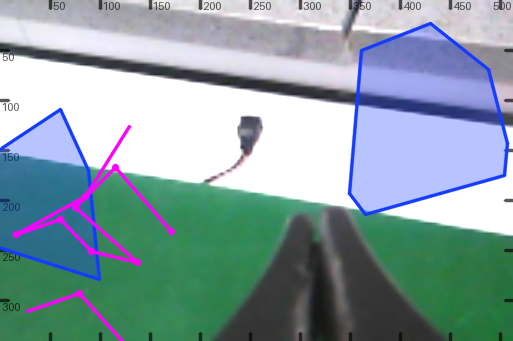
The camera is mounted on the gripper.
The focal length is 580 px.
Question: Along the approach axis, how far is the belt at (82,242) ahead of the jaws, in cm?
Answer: 22.1 cm

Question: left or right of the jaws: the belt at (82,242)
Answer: left

